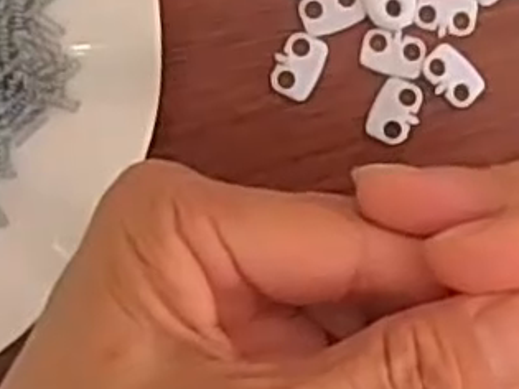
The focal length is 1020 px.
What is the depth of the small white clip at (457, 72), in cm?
29.7
